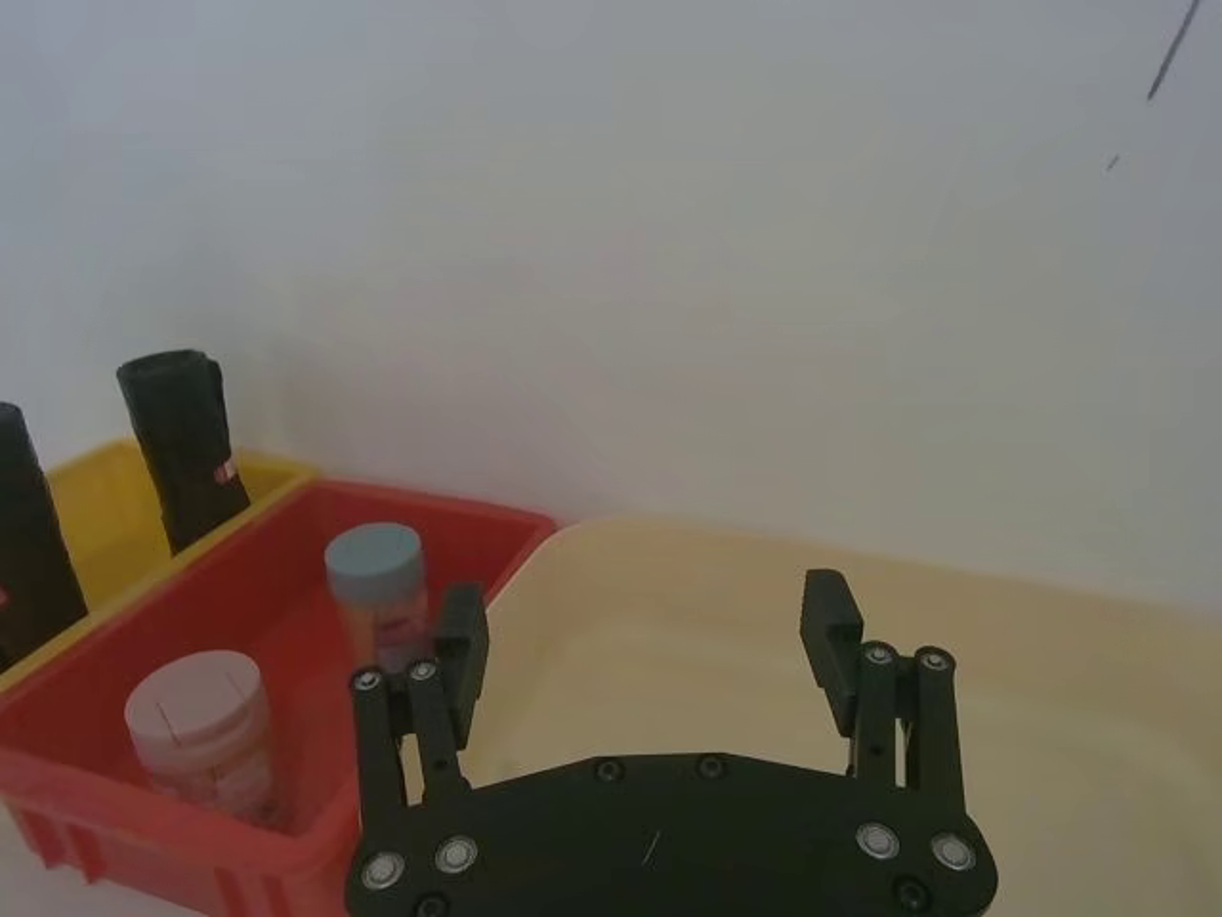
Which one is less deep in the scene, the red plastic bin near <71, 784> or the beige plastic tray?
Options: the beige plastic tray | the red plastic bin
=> the red plastic bin
